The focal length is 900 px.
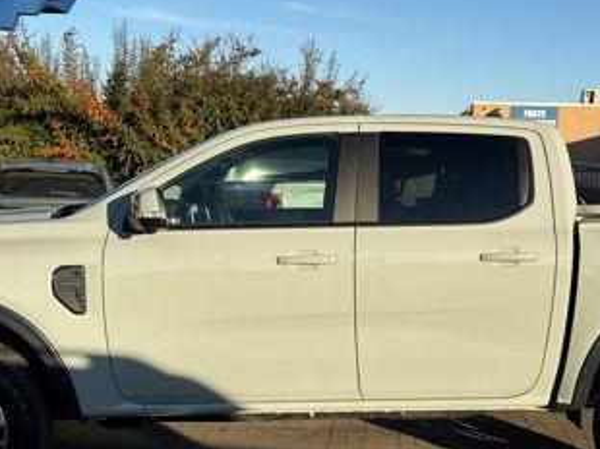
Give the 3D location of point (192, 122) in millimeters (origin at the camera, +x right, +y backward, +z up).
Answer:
(-2317, -20211, 2192)

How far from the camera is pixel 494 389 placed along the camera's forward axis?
451 centimetres

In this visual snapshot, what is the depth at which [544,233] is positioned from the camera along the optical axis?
4457 mm

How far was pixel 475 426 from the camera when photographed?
602cm

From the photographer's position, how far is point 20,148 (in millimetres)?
20021

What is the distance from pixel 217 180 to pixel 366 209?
2.51 ft

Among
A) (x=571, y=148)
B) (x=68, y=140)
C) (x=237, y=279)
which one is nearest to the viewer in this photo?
(x=237, y=279)

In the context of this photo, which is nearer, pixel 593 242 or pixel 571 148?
pixel 593 242

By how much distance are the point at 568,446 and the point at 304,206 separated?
248 centimetres

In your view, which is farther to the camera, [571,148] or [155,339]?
[571,148]

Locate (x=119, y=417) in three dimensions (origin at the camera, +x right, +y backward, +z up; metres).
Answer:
(-0.90, -4.54, -0.97)

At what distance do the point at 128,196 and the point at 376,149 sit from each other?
1.26m

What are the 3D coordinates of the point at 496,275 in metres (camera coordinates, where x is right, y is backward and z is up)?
(0.97, -4.40, -0.25)

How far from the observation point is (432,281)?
4400mm

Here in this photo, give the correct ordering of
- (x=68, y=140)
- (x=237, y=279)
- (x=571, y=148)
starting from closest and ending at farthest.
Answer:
(x=237, y=279)
(x=68, y=140)
(x=571, y=148)

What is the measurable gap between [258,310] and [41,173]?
799 centimetres

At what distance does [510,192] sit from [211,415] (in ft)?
6.20

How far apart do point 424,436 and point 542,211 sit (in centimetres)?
199

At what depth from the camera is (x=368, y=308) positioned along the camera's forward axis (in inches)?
174

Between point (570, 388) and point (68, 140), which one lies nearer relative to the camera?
point (570, 388)

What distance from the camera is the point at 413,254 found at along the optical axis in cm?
441

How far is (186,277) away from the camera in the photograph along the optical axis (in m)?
4.41

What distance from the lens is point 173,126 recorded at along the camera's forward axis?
20.1 meters
